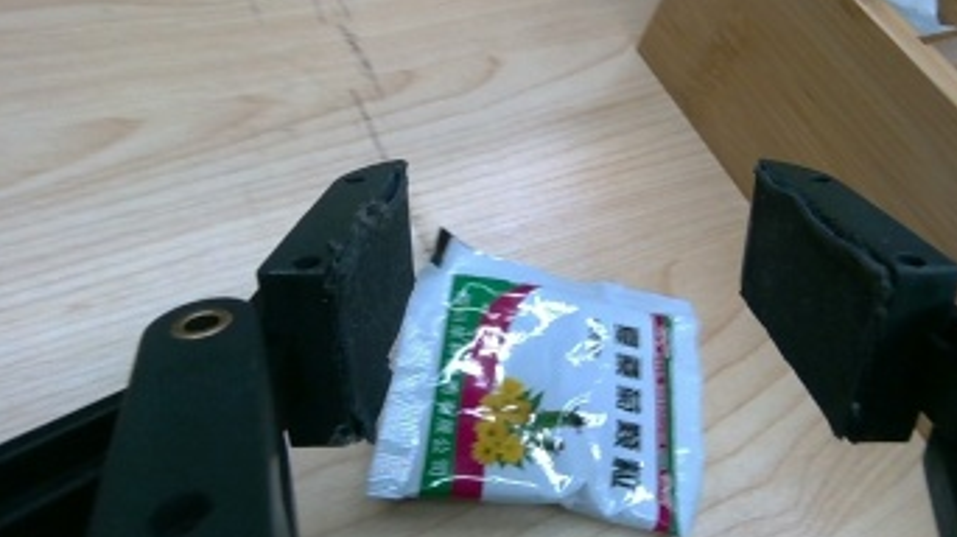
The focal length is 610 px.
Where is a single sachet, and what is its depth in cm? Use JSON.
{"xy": [544, 401], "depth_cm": 14.5}
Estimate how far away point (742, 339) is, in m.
0.182
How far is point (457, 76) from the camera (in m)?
0.208
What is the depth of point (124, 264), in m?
0.145
